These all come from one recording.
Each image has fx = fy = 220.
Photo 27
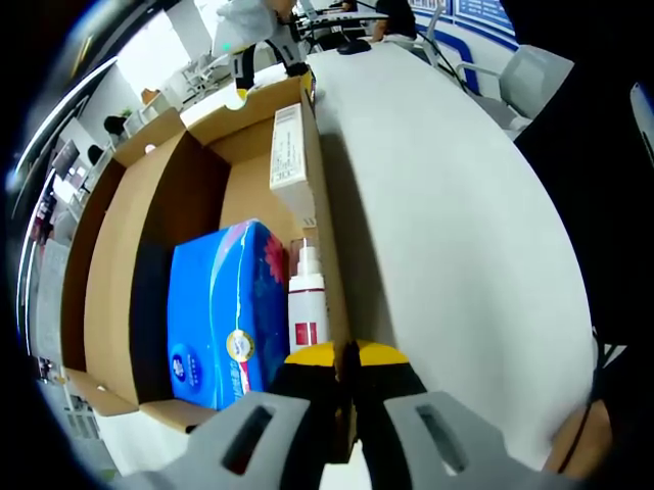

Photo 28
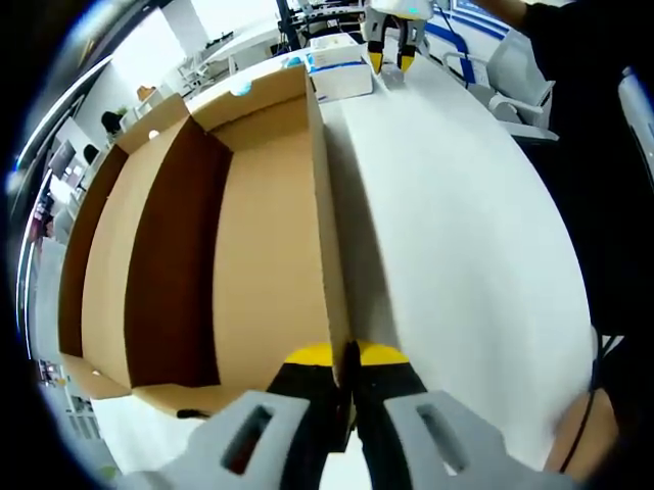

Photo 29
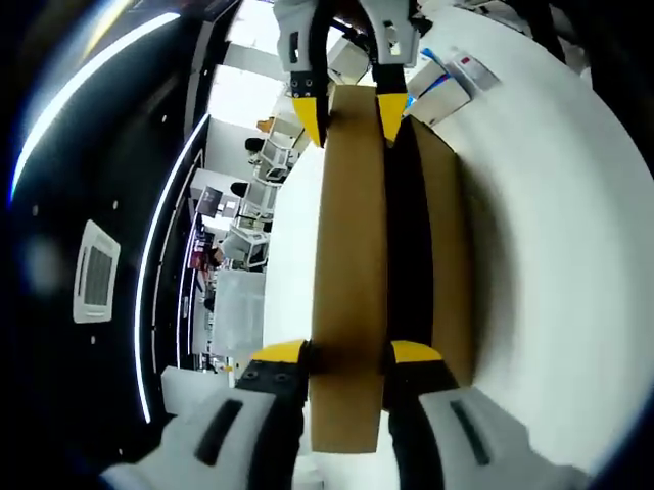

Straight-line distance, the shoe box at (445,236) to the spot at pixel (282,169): 3278 millimeters.
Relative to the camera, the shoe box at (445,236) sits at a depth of 173 millimeters.
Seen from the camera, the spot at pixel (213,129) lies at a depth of 4040 millimeters.
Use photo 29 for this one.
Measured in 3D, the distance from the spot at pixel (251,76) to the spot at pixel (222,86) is 752 millimeters.
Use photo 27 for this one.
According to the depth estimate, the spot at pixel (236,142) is 229 millimeters from the camera.
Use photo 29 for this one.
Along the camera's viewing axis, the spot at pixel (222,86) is 3167 millimeters out.
